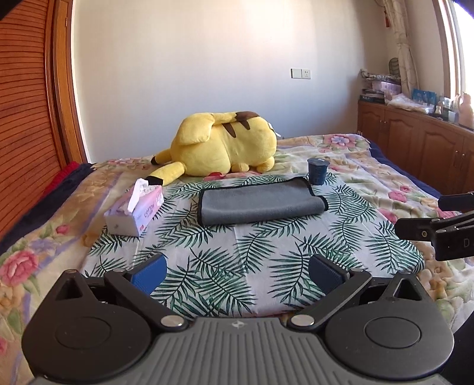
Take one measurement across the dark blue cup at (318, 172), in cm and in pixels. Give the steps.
Real size ≈ 8.0 cm
Endpoints: (318, 158), (318, 185)
Size in pixels = 185 - 158 = 27 px
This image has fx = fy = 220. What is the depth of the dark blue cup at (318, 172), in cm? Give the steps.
Distance from the camera = focal length * real size / size in pixels = 220 * 8.0 / 27 = 65.2 cm
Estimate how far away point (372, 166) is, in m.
0.795
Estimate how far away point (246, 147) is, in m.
0.760
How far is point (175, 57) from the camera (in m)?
1.387
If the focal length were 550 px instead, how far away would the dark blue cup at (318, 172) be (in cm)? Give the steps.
Distance from the camera = focal length * real size / size in pixels = 550 * 8.0 / 27 = 163.0 cm
